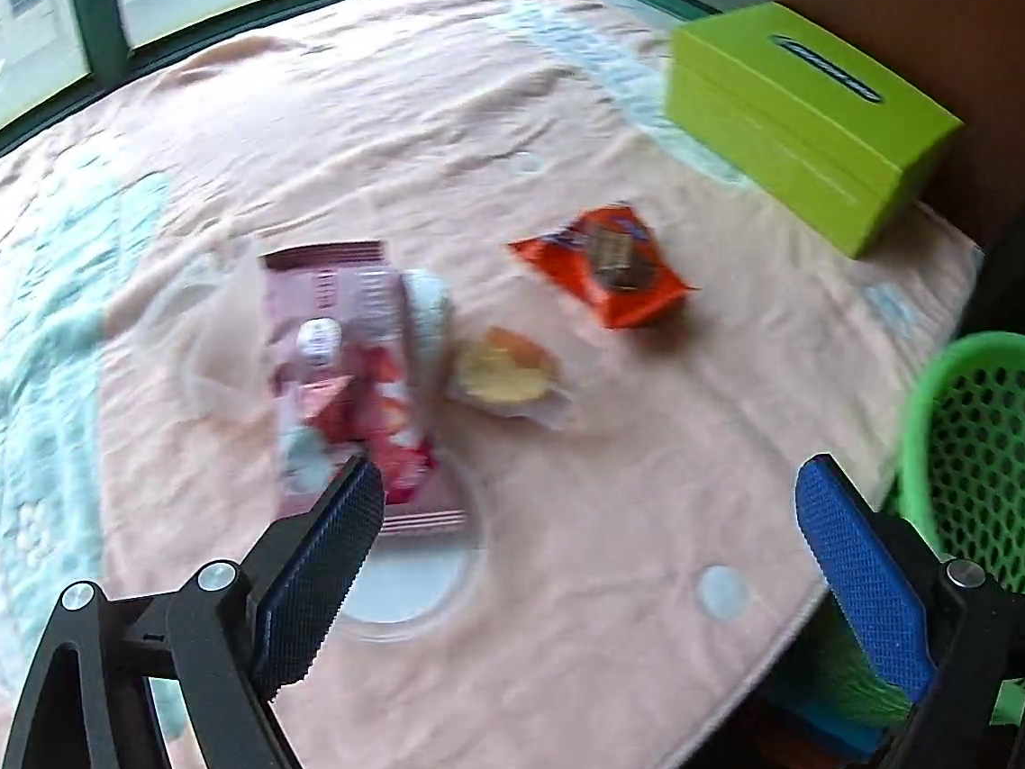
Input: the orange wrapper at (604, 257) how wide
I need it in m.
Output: 0.056 metres
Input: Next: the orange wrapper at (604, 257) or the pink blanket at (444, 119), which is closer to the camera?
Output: The orange wrapper
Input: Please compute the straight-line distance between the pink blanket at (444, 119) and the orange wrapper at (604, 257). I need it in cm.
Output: 20.4 centimetres
